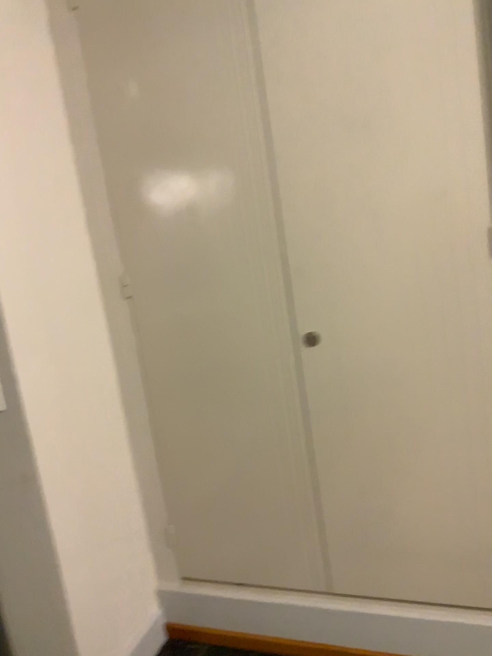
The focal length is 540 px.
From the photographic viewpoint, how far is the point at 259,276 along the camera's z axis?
1.74 metres

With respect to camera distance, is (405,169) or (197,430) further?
(197,430)

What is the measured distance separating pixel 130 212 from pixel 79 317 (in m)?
0.40

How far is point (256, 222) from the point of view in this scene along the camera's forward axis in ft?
5.60

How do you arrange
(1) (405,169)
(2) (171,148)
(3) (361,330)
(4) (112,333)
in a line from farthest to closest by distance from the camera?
(4) (112,333), (2) (171,148), (3) (361,330), (1) (405,169)

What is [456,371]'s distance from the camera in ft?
5.16

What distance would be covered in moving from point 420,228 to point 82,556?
1.42 meters

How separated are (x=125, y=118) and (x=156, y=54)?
222 mm

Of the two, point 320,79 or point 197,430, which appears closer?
point 320,79

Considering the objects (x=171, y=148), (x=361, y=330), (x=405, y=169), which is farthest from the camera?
(x=171, y=148)

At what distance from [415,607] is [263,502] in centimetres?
59

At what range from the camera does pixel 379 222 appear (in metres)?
1.57

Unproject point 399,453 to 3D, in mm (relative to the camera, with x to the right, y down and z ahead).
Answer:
(480, 412, 1686)

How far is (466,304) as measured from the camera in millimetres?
1527

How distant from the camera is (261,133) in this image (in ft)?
5.39

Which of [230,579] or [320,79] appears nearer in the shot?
[320,79]

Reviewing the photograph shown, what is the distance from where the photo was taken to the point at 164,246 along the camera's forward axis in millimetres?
1847

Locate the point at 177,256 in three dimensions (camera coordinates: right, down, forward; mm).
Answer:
(-230, -218, 1836)

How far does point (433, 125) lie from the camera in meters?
1.47

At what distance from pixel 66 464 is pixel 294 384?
75 cm

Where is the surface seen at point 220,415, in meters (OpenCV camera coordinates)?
(-0.09, 0.33, 1.90)

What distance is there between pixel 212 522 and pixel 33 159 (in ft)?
4.54

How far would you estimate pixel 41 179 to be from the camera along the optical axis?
5.40 feet
